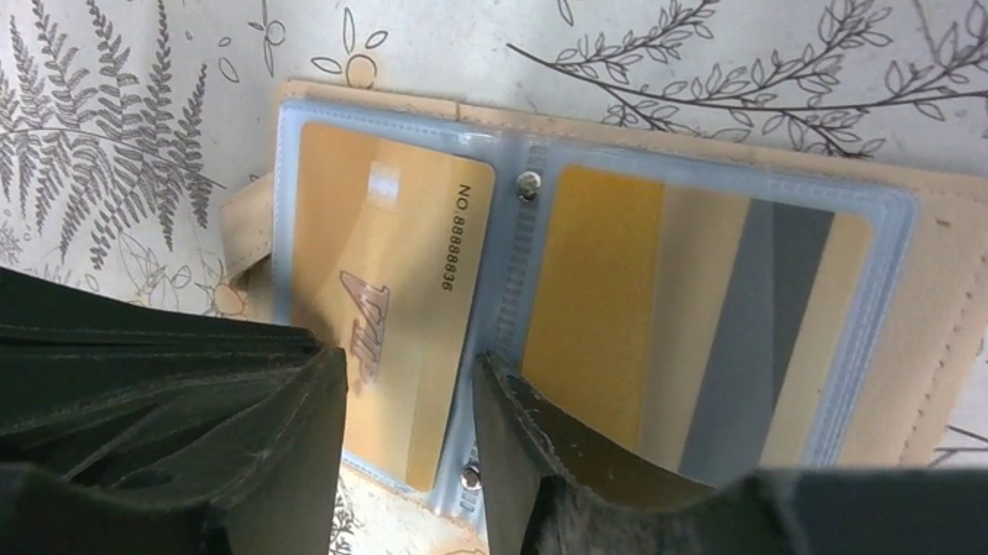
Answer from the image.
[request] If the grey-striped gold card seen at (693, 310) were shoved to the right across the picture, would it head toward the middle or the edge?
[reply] the edge
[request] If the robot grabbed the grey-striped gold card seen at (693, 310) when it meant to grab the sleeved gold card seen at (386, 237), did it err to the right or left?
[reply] right
